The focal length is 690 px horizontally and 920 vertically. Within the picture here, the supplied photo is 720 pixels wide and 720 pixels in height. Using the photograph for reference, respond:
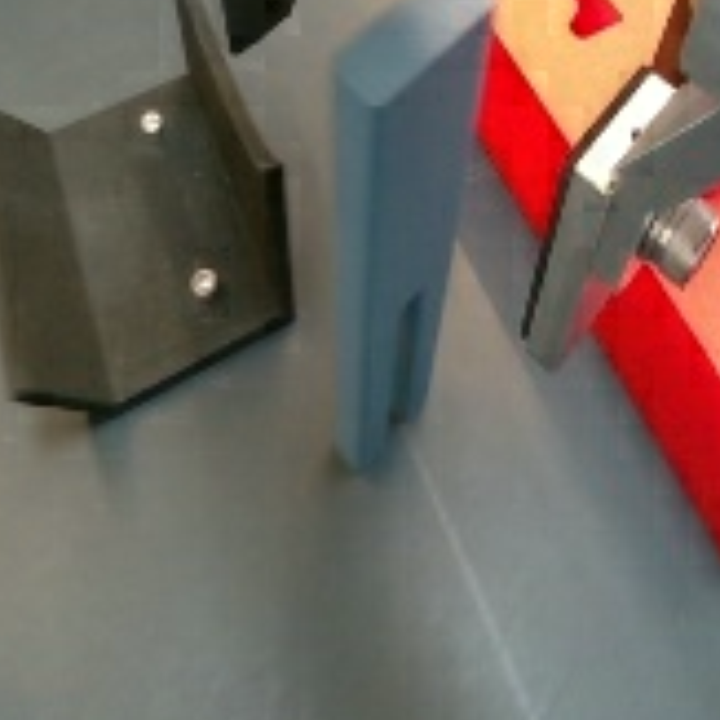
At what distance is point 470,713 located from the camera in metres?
0.24

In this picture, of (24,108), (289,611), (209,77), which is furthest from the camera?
(24,108)

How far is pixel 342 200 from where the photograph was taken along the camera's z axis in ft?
0.55

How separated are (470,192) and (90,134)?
18.1cm

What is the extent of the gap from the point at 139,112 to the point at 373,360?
18.1cm

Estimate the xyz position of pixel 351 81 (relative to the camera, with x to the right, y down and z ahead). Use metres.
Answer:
(-0.002, -0.044, 0.141)

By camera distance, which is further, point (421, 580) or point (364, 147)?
point (421, 580)

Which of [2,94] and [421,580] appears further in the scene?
[2,94]

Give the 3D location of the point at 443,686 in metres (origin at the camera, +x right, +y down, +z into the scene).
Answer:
(0.029, 0.084, 0.243)

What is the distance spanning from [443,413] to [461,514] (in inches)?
1.25

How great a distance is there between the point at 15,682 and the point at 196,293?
12.3 cm

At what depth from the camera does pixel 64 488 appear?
26.5 centimetres

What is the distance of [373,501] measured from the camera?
0.27 meters

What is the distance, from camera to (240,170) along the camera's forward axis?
0.27 metres

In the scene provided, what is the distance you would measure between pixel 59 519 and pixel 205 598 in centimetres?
6.1

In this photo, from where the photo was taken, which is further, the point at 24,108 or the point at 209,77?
the point at 24,108

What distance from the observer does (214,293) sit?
287mm

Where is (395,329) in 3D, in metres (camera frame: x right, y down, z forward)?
(0.011, -0.007, 0.213)

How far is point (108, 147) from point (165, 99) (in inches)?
1.32

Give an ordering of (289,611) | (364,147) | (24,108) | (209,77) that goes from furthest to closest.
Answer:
(24,108), (209,77), (289,611), (364,147)

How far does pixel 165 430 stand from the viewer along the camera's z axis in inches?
10.82

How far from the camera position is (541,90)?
0.911ft

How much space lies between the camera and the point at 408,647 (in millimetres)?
247
